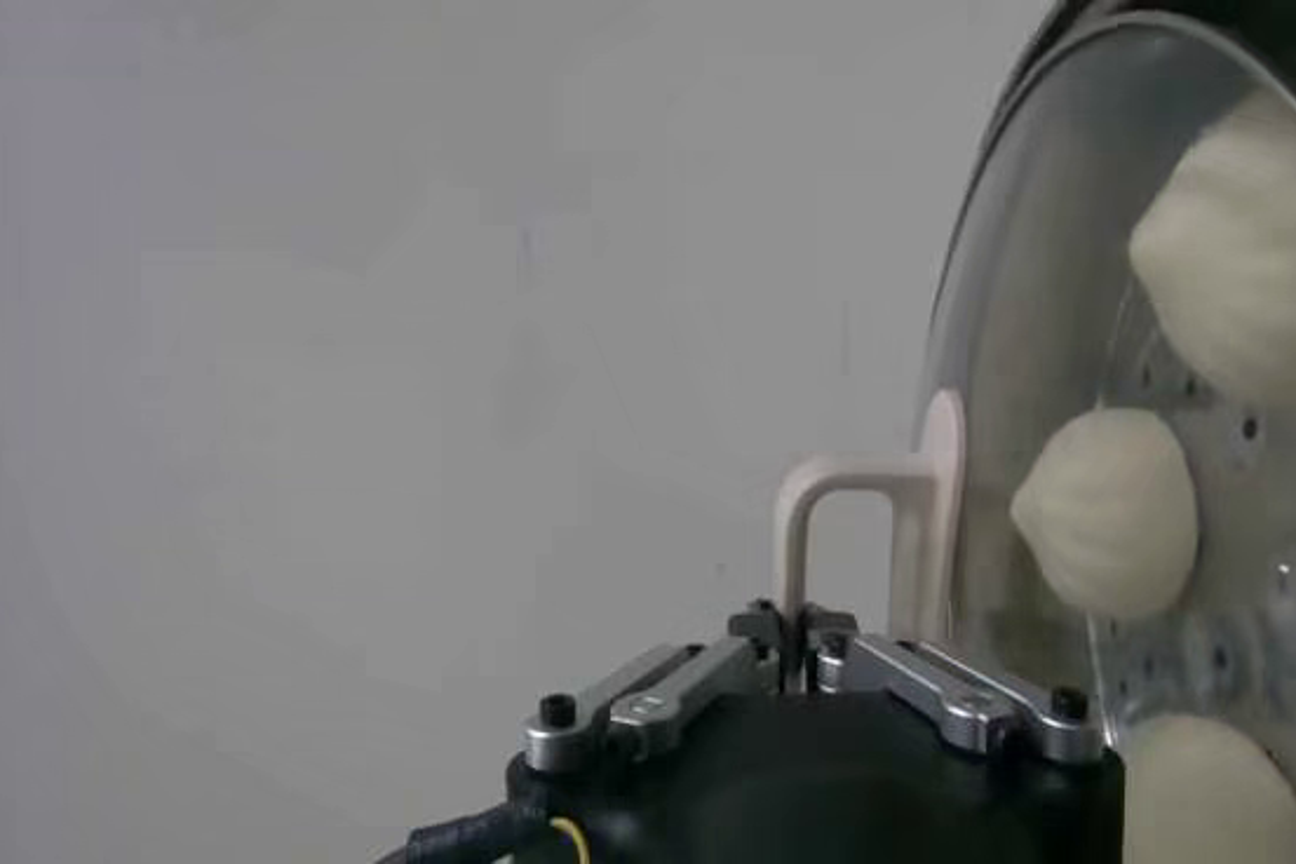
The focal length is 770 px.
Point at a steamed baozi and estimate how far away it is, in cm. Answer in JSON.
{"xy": [1104, 498], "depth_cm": 26.1}
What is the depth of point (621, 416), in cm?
54.6
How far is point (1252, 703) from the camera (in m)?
0.227
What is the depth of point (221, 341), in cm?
54.3
